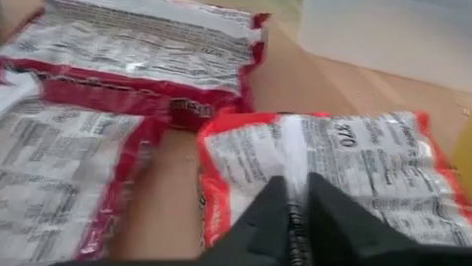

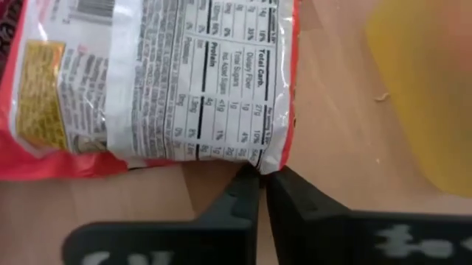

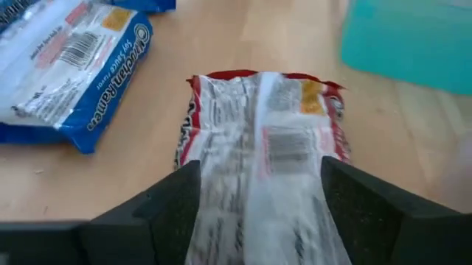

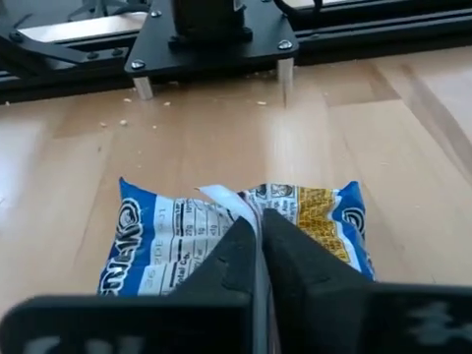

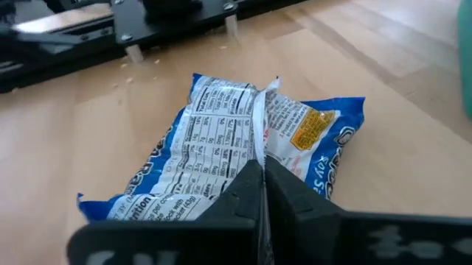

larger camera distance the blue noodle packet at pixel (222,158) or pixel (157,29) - Pixel (157,29).
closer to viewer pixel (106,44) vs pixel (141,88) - Pixel (141,88).
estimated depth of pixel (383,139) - 13.9 cm.
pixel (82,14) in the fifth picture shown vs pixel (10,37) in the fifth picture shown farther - Pixel (82,14) in the fifth picture shown.
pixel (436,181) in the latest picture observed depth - 11.9 cm.
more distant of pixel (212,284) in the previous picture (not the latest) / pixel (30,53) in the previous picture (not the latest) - Pixel (30,53) in the previous picture (not the latest).
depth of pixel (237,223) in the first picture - 7.1 cm.
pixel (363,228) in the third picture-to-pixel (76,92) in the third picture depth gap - 7.9 cm.
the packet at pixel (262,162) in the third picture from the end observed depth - 13.0 cm.
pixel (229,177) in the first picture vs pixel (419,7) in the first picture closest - Pixel (229,177) in the first picture.
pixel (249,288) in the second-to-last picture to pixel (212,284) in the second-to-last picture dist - 0.7 cm.
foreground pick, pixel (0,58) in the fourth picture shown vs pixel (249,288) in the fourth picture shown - Pixel (249,288) in the fourth picture shown.
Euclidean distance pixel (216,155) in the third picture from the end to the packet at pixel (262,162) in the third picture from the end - 2.6 cm.
